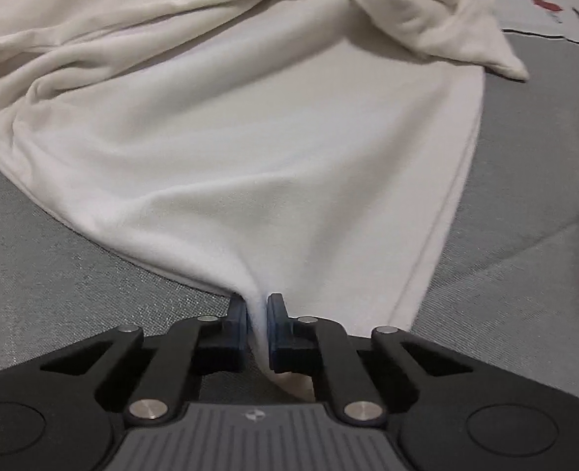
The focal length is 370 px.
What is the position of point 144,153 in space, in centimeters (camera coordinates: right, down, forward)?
(-7.2, -4.1, 17.0)

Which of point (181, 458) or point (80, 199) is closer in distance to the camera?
point (181, 458)

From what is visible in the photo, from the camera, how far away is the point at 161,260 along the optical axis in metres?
0.150

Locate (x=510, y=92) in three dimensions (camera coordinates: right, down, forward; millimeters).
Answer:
(183, -113, 244)

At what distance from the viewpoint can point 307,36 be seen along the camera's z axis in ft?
0.693

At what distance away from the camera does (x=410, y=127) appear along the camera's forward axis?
7.69 inches

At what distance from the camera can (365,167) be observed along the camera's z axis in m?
0.177

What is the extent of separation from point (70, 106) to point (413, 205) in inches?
7.81

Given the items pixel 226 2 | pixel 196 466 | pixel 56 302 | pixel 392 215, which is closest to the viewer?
pixel 196 466

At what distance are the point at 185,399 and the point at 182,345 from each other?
0.021 metres

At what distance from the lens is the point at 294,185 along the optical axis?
0.166m

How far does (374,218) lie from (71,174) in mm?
152

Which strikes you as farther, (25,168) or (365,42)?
(365,42)

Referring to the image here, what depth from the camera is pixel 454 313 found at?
172mm

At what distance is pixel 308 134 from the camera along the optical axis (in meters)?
0.184

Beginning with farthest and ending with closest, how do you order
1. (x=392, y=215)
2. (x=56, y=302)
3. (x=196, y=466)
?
1. (x=392, y=215)
2. (x=56, y=302)
3. (x=196, y=466)

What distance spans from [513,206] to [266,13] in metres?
0.204

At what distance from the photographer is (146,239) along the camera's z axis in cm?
15.0

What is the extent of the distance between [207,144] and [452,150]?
14.3cm

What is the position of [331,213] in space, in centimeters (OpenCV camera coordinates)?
(1.9, -1.0, 16.7)

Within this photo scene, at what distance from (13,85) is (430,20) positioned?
0.297 m

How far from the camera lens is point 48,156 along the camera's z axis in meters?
0.161

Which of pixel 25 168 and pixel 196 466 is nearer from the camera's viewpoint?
pixel 196 466
